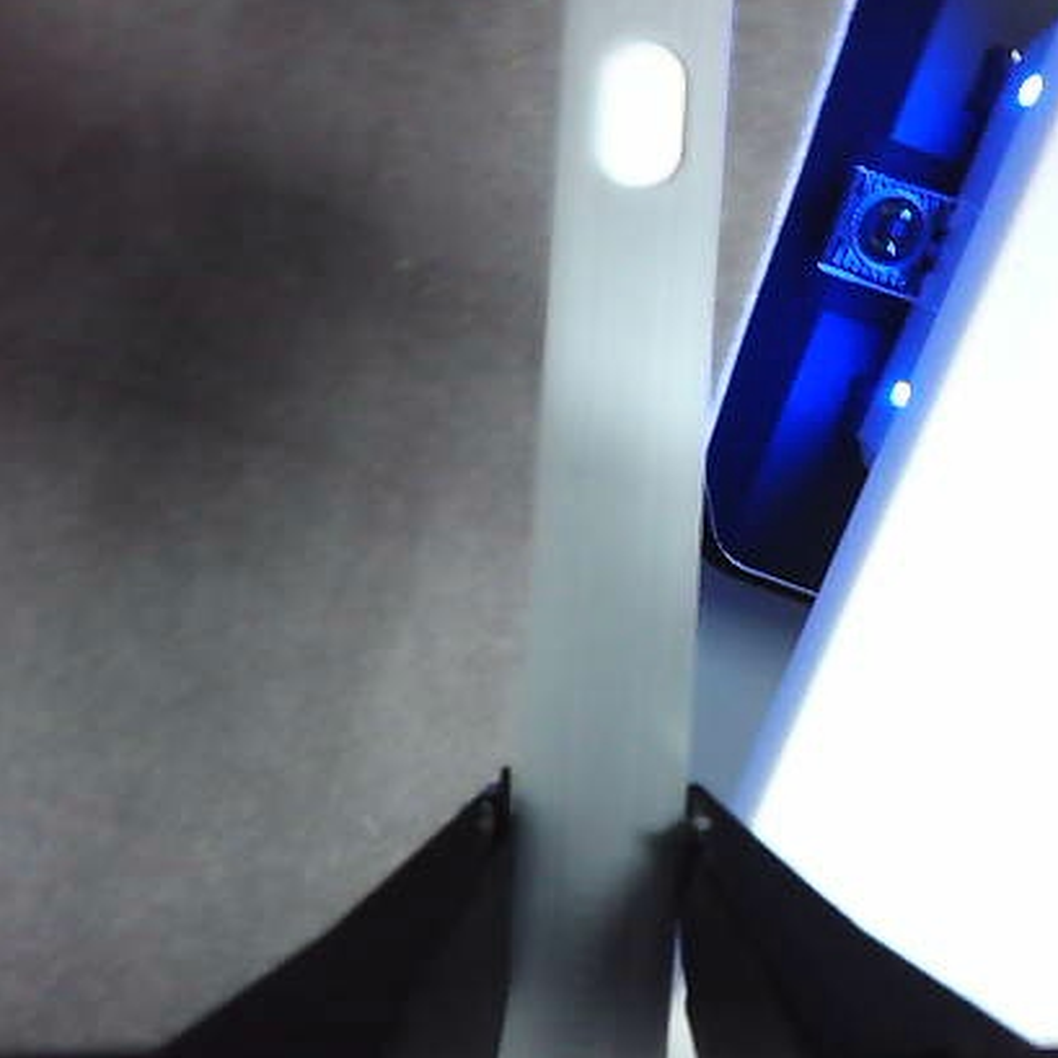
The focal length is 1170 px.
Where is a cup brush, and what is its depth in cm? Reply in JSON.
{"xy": [614, 485], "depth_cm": 11.3}
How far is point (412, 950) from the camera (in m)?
0.09
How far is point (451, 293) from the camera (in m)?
0.24
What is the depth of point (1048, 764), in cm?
26.3
